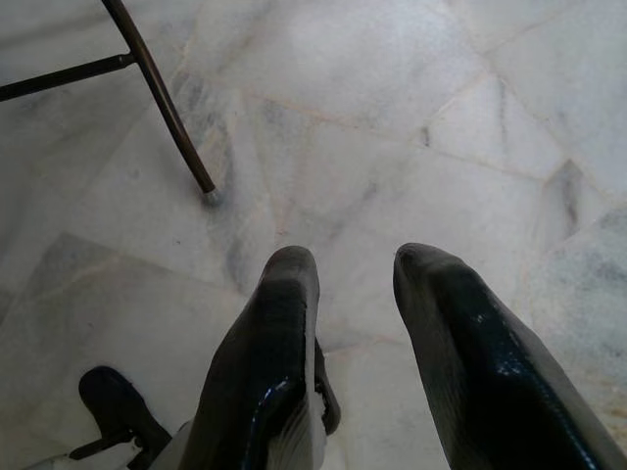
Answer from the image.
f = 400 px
How far back from the lens is the marble floor near (392, 118)? Reply in plain English. Answer: In camera coordinates, the marble floor near (392, 118) has a depth of 26.5 in.
Give me the depth of point (407, 128). Reply in plain English. Answer: Point (407, 128) is at a depth of 26.3 in.
If you measured straight from the marble floor near (392, 118) to point (590, 322) with a ruler, what would you get? Reply in plain English. Answer: The direct distance between the marble floor near (392, 118) and point (590, 322) works out to 18.2 in.
Tell me: point (130, 259) or point (113, 61), which is nearer the camera? Reply in plain English. Answer: Looking at point (130, 259) and point (113, 61), the camera sits closer to point (113, 61).
Give me the range from the camera to point (571, 241). Reply in plain English. Answer: From the viewpoint of this photo, point (571, 241) is 25.3 in away.
Work out how far point (113, 61) is from point (451, 214). Reply in plain English. Answer: As the crow flies, point (113, 61) to point (451, 214) is 22.0 in.
is point (451, 214) further away than 16 in from cam
True or false? Answer: true
Check whether the distance from the camera to point (445, 106) is below 60 in. True or false? Answer: true
